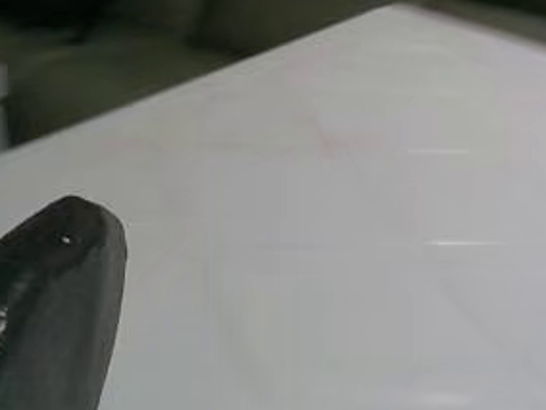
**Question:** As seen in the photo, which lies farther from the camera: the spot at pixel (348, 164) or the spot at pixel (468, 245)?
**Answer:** The spot at pixel (348, 164).

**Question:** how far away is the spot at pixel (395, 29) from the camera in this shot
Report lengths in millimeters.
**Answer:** Around 826mm.

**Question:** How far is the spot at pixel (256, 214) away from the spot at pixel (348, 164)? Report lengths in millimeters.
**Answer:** Around 88mm.

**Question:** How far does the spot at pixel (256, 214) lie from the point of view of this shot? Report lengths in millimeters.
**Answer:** Around 387mm.

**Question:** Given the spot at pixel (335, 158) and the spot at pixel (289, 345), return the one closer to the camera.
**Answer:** The spot at pixel (289, 345).

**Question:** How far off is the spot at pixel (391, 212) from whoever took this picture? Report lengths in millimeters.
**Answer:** Around 407mm.

